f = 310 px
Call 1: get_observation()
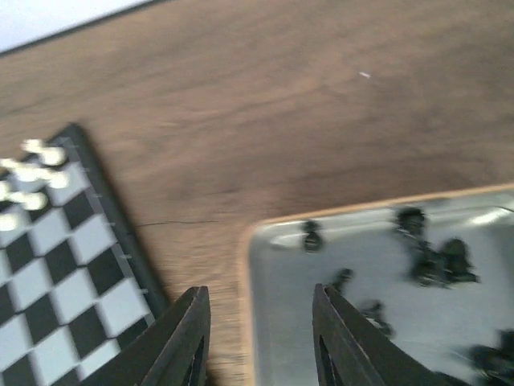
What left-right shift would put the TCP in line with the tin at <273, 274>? Probably 0.010 m to the right.
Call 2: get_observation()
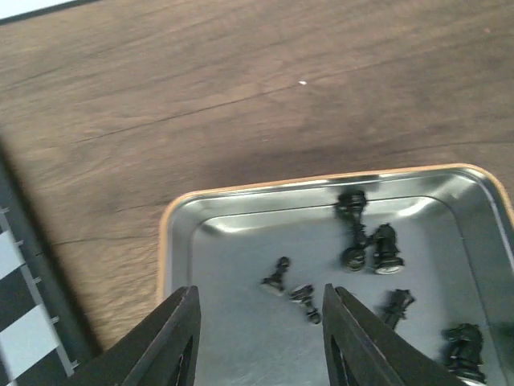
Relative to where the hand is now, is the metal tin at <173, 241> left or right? Left, that's it.
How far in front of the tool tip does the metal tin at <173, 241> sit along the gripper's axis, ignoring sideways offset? That'd be 0.077 m.
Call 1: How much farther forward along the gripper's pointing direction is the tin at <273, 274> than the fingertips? About 0.111 m.
